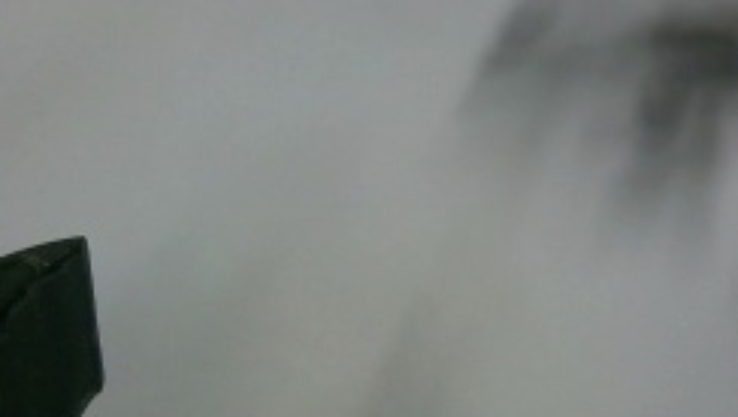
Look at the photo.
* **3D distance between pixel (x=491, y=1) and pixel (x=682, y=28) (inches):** 4.2
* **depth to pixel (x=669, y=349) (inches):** 9.5
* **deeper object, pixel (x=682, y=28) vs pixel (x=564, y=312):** pixel (x=682, y=28)
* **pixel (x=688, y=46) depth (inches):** 14.1
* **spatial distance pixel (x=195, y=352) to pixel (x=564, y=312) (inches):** 5.3
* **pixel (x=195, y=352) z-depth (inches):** 8.5
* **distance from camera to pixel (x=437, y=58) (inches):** 12.8
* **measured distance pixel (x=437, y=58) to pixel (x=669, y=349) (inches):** 6.7
